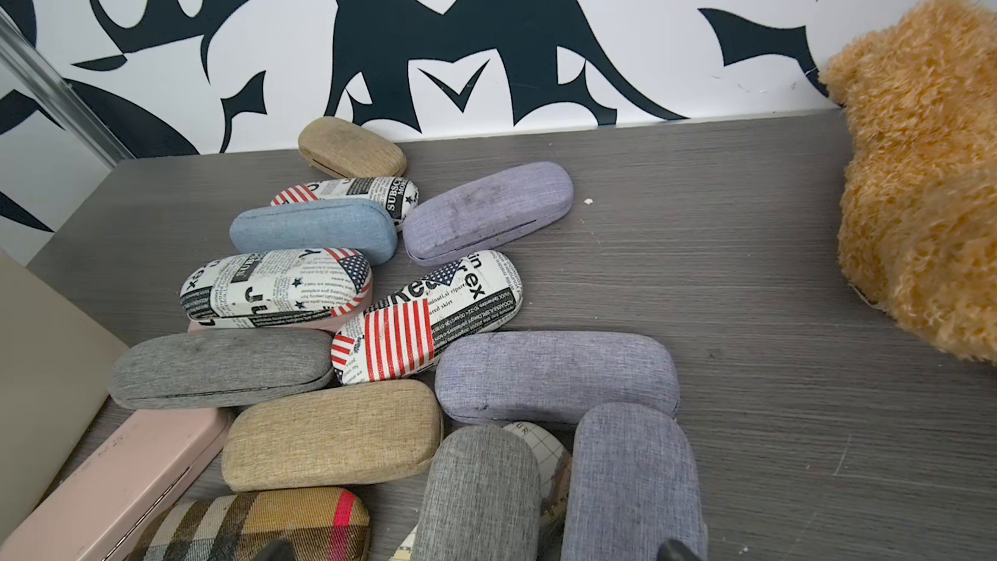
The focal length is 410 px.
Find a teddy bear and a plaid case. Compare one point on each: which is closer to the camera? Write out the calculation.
Teddy bear: at (961, 207), depth ≈ 15.4 cm
Plaid case: at (221, 526), depth ≈ 25.6 cm
Depths: 15.4 < 25.6
Closer to the camera: teddy bear
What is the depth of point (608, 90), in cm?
44.7
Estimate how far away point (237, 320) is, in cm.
32.4
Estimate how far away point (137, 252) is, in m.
0.50
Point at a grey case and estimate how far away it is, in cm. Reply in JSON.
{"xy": [468, 556], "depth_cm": 18.4}
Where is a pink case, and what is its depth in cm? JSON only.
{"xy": [107, 506], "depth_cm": 28.4}
